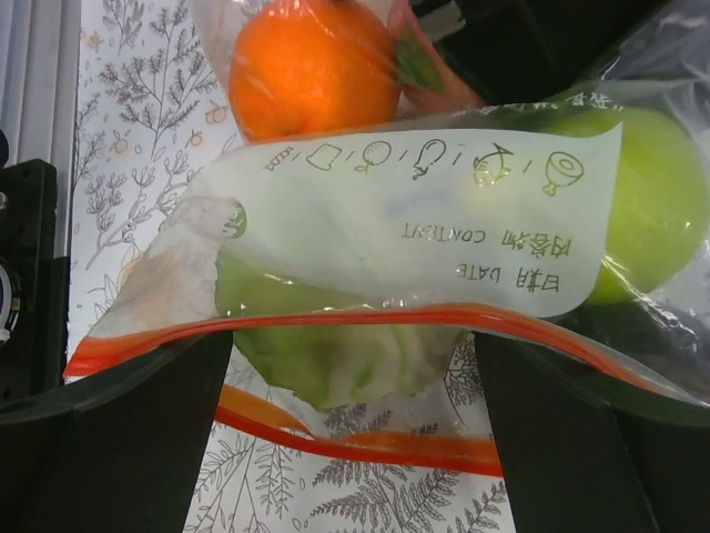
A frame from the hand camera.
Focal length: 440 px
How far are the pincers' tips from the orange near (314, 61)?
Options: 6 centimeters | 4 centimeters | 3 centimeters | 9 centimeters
9 centimeters
